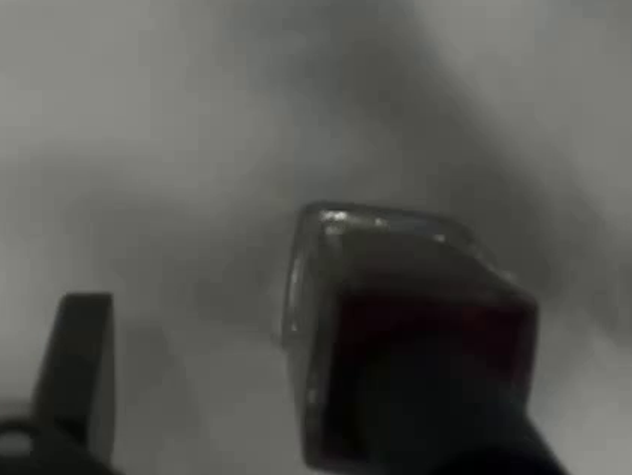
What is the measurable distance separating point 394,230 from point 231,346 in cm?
3.5

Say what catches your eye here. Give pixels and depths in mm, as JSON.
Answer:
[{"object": "dark red nail polish bottle", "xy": [424, 308], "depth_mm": 137}]

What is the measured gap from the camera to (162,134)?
0.172m

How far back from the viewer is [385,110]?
17.4 centimetres

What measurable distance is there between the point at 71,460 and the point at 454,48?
0.305ft

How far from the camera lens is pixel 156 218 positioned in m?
0.175

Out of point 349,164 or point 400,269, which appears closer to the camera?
point 400,269

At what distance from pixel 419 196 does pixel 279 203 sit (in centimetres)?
2.2

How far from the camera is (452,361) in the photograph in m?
0.131

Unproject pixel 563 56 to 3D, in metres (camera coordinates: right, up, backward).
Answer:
(0.038, 0.028, -0.175)

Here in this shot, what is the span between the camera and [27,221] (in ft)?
0.569

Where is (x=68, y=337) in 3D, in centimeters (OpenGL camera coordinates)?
(-3.2, -1.3, -13.8)

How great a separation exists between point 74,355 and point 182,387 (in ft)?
0.164

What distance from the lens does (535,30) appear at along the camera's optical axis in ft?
0.569

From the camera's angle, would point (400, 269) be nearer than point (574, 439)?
Yes

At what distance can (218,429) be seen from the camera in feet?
0.605

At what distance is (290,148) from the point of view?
17.5 centimetres
